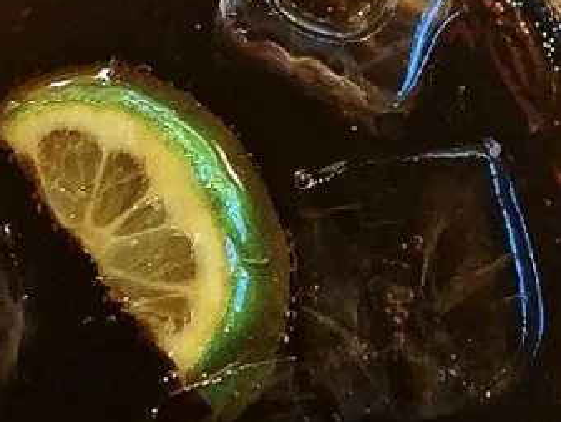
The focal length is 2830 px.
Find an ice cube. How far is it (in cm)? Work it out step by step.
Pixel: (417, 284)
Opposite edges: (407, 414), (424, 155)
Span in pixels = sqrt((424 - 407)^2 + (414 - 155)^2) = 260 px
Physical span ≈ 2.9 cm
Depth = focal length * physical span / span in pixels = 2830 * 2.9 / 260 = 31.6 cm
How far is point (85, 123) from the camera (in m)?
0.32
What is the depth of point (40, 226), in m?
0.32
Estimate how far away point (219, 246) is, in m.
0.31
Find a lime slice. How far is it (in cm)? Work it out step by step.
Pixel: (160, 216)
Opposite edges: (53, 73), (266, 363)
Span in pixels = sqrt((266 - 53)^2 + (363 - 73)^2) = 360 px
Physical span ≈ 4.0 cm
Depth = focal length * physical span / span in pixels = 2830 * 4.0 / 360 = 31.4 cm
